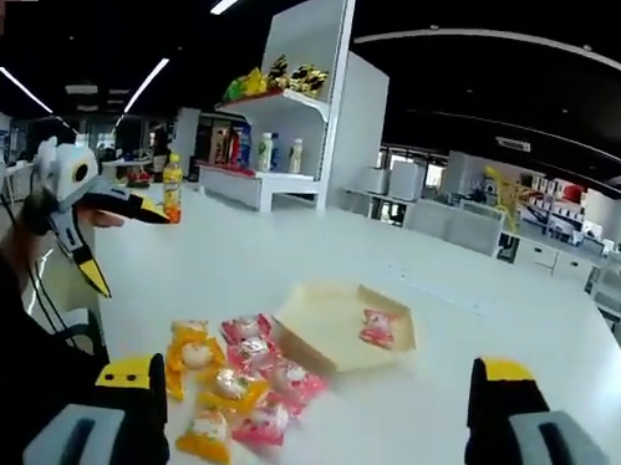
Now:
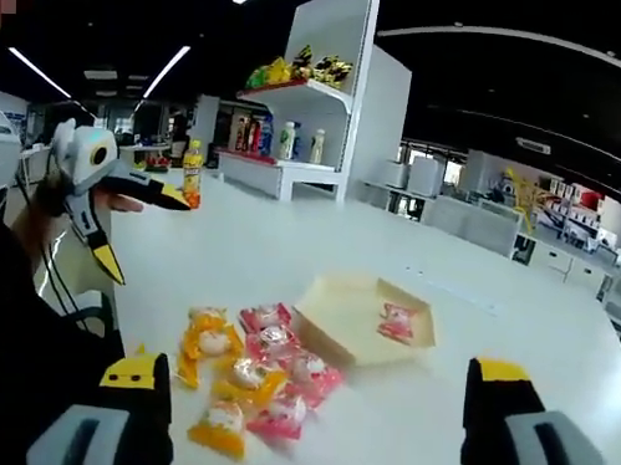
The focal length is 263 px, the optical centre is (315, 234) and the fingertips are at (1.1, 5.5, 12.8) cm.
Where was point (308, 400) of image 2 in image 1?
[289, 407]
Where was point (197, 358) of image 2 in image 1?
[180, 370]
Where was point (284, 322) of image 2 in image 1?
[264, 332]
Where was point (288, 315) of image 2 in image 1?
[268, 325]
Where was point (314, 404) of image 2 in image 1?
[296, 411]
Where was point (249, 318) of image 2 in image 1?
[230, 330]
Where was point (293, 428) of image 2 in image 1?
[276, 435]
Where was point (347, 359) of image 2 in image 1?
[328, 366]
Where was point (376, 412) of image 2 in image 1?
[359, 417]
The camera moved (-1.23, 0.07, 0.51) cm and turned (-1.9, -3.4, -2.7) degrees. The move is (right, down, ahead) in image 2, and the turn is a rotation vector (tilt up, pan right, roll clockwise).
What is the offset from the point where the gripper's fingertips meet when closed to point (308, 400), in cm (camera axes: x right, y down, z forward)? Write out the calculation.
Same point in image 1: (289, 407)
Lens distortion: too large to triangulate
Estimated depth ≈ 21.2 cm
Right of the camera ≈ -0.7 cm
Down from the camera ≈ 15.7 cm
From the fingertips = (right, down, depth) - fingertips = (-0.7, 15.7, 21.2) - (1.1, 5.5, 12.8) = (-1.8, 10.2, 8.4) cm
Between the fingers? no
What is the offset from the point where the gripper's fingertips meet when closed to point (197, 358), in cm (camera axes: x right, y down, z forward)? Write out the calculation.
Same point in image 1: (180, 370)
Lens distortion: too large to triangulate
Estimated depth ≈ 24.6 cm
Right of the camera ≈ -13.1 cm
Down from the camera ≈ 13.8 cm
From the fingertips = (right, down, depth) - fingertips = (-13.1, 13.8, 24.6) - (1.1, 5.5, 12.8) = (-14.2, 8.3, 11.8) cm
Between the fingers? no
